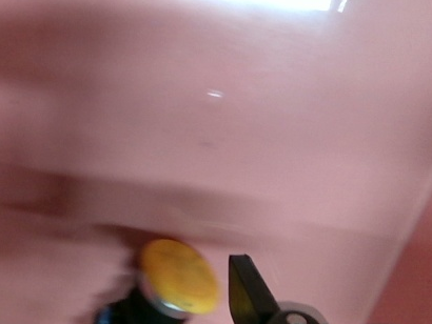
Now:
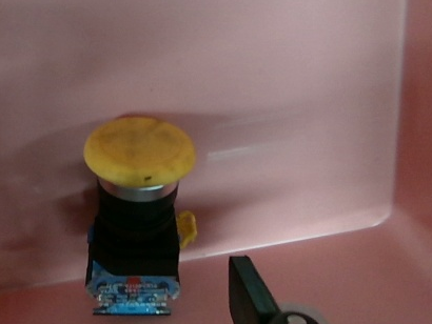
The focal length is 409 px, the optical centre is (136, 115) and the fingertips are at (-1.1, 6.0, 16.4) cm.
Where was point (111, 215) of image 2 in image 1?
[135, 312]
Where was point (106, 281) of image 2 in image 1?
out of view
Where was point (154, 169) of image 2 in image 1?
[189, 295]
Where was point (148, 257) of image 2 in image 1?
out of view
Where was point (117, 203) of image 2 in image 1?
[144, 304]
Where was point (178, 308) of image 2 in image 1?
out of view
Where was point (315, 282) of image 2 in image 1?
out of view
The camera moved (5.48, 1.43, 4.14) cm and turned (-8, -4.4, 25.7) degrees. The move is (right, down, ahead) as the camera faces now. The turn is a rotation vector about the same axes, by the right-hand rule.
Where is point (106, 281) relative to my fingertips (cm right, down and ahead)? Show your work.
Same point in image 1: out of view, so can't triangulate
Estimated depth ≈ 16.8 cm
Right of the camera = (x − centre x) × depth / focal length = (106 − 136) × 16.8 / 409 = -1.2 cm
Down from the camera = (y − centre y) × depth / focal length = (281 − 115) × 16.8 / 409 = 6.8 cm
Offset = (right, down, depth) − fingertips = (-1.2, 6.8, 16.8) − (-1.1, 6.0, 16.4) = (-0.1, 0.8, 0.4) cm
Between the fingers? yes
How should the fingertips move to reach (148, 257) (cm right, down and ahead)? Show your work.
Same point in image 1: out of view, so can't triangulate
Estimated depth ≈ 16.3 cm
Right of the camera = (x − centre x) × depth / focal length = (148 − 136) × 16.3 / 409 = 0.5 cm
Down from the camera = (y − centre y) × depth / focal length = (257 − 115) × 16.3 / 409 = 5.7 cm
Offset = (right, down, depth) − fingertips = (0.5, 5.7, 16.3) − (-1.1, 6.0, 16.4) = (1.6, -0.3, -0.1) cm
Between the fingers? yes
